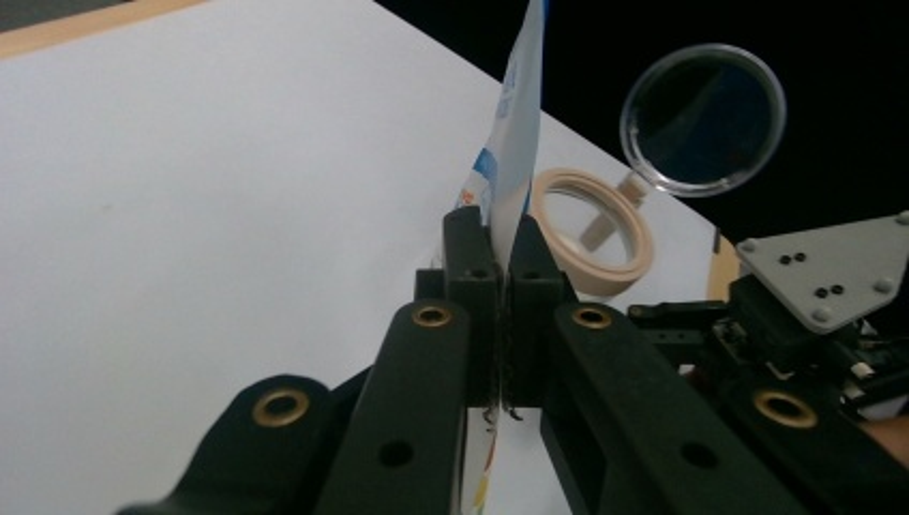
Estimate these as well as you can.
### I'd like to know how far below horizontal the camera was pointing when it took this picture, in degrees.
About 48 deg

